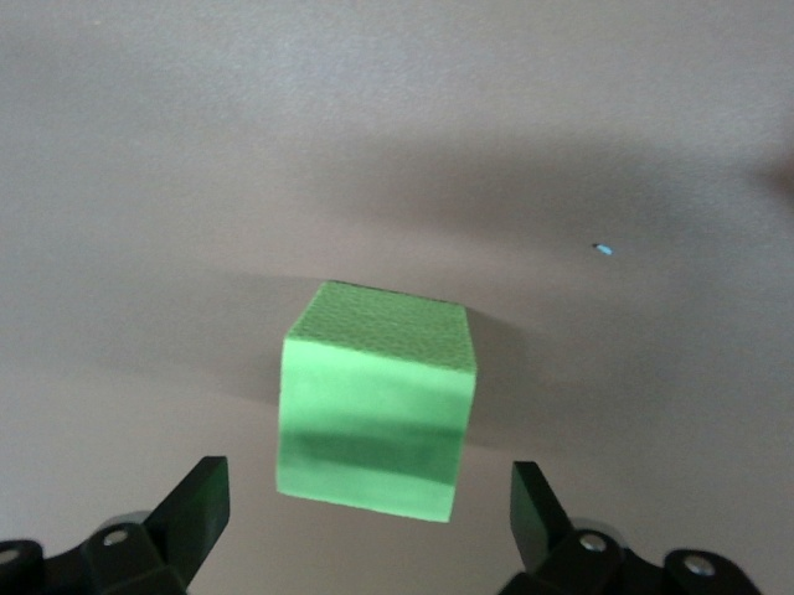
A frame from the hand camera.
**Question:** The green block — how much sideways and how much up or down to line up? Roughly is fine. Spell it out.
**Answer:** Zero centimetres right, four centimetres up.

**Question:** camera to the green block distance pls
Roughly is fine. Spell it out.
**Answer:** Fifteen centimetres.

